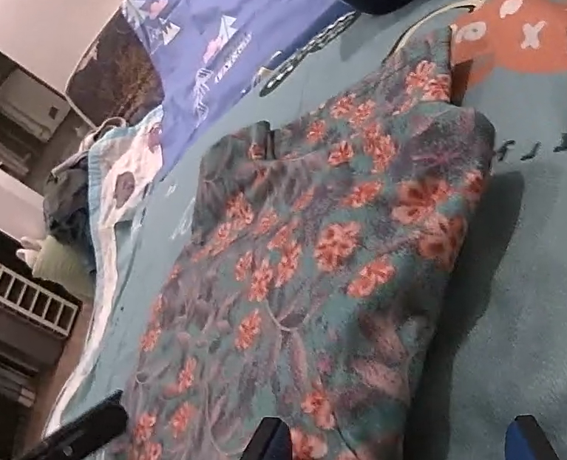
> What's the camera's distance to point (452,311), in mm? Leave out the unit.
135
> Tell me how far into the scene point (394,255) sits, measured from the camera. (in mm) Leave out the unit.
133
> I need to know which is nearer the camera, point (520,261) or point (157,21).
point (520,261)
> What depth would a depth sensor at the camera report for point (32,228), in mm? Leave out the unit.
3083
> Pick the nearer of point (93,186) and point (466,88).
point (466,88)
> Not the pixel distance, the real one: how far is point (32,228) from point (157,21), in mm? Leave out the unit.
2396
